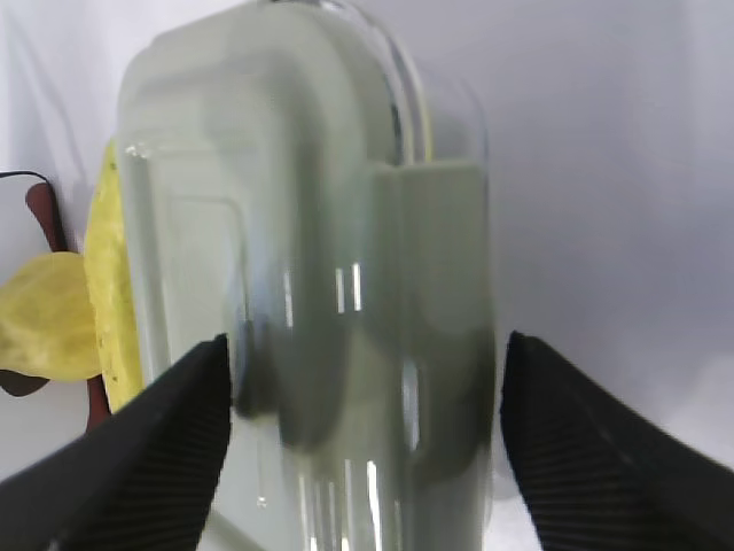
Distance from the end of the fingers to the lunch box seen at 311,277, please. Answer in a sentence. Distance from the claw tips to the lunch box seen at 311,277 is estimated at 1.2 in.
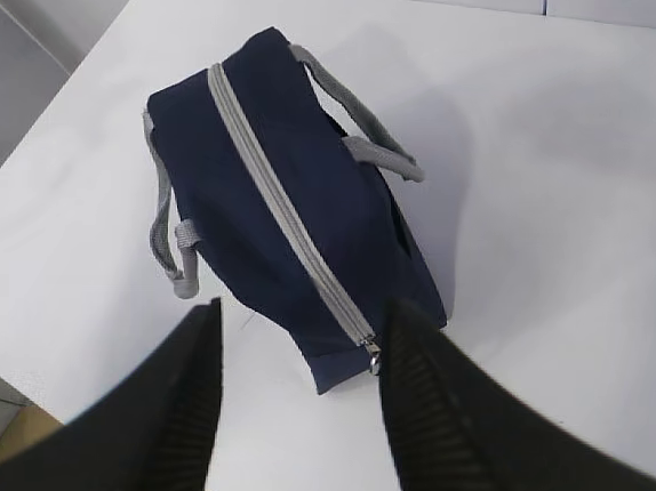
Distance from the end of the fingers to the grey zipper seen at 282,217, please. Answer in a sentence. Distance from the claw tips to the grey zipper seen at 282,217 is estimated at 9.1 in.
